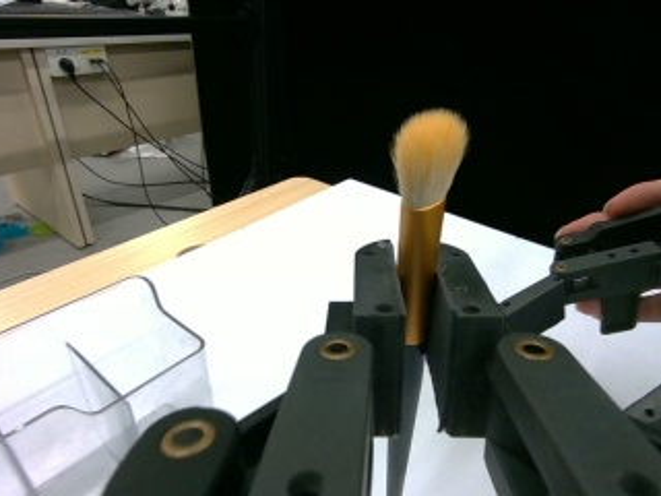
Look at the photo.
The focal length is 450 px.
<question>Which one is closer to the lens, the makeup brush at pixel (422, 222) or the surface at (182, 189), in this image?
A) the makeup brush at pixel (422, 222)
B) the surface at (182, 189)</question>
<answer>A</answer>
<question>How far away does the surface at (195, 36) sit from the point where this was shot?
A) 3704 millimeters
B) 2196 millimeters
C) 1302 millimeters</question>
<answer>C</answer>
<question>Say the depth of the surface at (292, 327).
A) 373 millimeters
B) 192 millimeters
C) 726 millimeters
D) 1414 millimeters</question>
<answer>A</answer>
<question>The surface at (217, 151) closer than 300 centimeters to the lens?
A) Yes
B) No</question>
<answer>A</answer>
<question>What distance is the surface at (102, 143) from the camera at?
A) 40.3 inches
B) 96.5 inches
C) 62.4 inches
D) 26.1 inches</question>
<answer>C</answer>
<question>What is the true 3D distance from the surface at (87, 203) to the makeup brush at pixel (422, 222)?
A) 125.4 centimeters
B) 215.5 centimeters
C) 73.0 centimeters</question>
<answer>B</answer>
